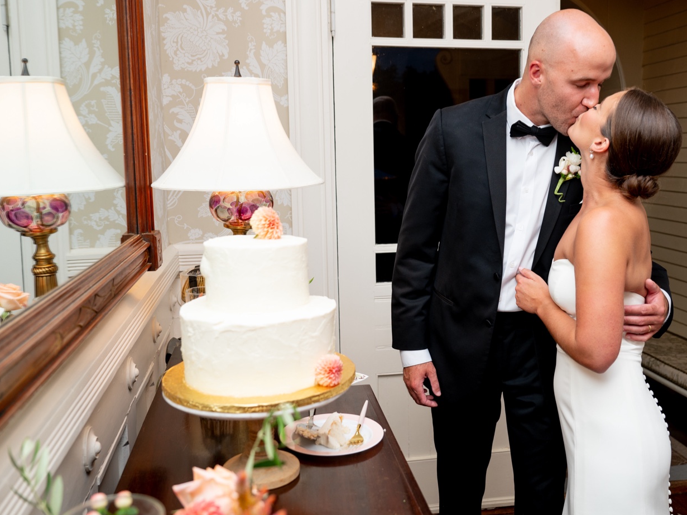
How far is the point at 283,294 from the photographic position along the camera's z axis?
110cm

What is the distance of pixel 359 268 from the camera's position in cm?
272

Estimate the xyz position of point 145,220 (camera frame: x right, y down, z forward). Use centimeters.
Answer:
(-58, -11, 194)

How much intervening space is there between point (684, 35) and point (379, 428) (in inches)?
175

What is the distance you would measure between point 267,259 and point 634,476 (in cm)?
111

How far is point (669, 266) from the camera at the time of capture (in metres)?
4.75

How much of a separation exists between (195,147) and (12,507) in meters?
0.89

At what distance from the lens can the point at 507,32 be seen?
8.77 feet

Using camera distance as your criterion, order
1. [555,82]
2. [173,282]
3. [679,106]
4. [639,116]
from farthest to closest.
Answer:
[679,106], [173,282], [555,82], [639,116]

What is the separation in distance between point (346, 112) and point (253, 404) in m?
1.80

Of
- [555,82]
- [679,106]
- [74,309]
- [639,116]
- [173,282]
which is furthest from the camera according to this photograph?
[679,106]

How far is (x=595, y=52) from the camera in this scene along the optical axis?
163 centimetres

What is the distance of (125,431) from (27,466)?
68 cm

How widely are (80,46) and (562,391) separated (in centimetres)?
142

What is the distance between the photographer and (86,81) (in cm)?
131

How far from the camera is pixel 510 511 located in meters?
2.86

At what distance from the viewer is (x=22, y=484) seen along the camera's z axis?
2.62 ft

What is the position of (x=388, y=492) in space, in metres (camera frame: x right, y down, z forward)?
(0.08, 0.41, 1.13)

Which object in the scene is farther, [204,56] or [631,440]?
[204,56]

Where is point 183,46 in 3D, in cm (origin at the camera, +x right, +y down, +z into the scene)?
(-62, -82, 252)

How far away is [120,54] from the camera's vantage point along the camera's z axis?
1689mm

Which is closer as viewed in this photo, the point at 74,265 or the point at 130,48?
the point at 74,265

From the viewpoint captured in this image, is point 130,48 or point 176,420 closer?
point 176,420
